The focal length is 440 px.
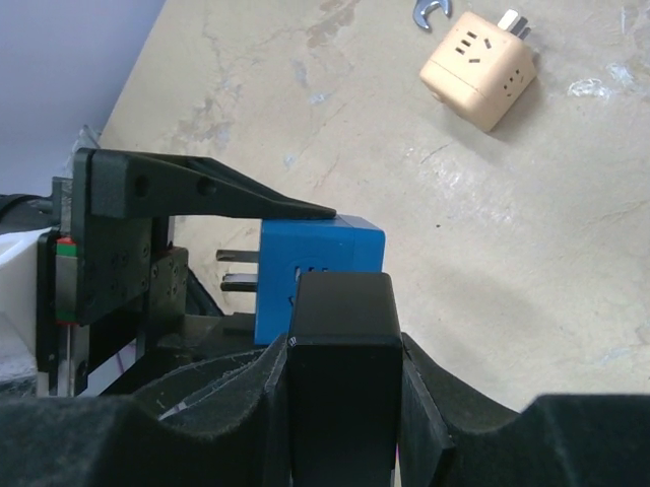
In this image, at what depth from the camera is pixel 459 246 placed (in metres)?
0.353

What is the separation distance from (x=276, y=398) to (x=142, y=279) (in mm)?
133

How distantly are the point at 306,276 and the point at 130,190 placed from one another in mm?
65

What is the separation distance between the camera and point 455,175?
36.0cm

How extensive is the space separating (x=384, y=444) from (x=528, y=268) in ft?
0.817

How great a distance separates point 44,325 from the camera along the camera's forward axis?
0.154 metres

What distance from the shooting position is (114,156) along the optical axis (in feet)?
0.483

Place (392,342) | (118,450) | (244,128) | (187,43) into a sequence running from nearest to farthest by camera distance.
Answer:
(118,450) < (392,342) < (244,128) < (187,43)

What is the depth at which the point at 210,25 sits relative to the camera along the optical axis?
0.555 meters

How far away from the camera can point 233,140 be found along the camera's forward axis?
51.6 centimetres

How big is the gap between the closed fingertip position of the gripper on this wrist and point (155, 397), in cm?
9.0

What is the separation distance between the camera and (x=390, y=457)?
0.118 meters

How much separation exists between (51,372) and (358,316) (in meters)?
0.116

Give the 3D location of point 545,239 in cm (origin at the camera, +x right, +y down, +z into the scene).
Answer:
(16.4, -0.3, 31.6)

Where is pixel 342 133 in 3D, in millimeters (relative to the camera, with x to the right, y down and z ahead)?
(18, -107, 429)

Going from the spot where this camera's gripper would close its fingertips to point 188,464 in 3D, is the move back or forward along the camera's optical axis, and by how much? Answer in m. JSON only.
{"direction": "back", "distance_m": 0.102}

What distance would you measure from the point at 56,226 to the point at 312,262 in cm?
10.1

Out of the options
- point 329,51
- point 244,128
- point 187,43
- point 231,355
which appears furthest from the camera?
point 187,43

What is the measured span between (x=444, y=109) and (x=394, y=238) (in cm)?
11.9

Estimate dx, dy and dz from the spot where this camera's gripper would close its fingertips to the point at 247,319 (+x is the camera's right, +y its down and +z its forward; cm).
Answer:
(-5.1, 1.5, 10.5)

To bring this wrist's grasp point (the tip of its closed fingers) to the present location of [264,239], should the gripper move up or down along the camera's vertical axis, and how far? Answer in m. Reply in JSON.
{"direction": "up", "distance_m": 0.030}

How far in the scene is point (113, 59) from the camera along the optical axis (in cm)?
65.1

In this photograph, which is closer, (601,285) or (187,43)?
(601,285)

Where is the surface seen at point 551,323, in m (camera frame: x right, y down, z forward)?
(0.165, 0.058, 0.309)

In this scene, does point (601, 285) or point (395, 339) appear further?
point (601, 285)

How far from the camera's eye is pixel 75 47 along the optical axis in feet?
2.020

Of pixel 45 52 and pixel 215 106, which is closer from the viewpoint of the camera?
pixel 215 106
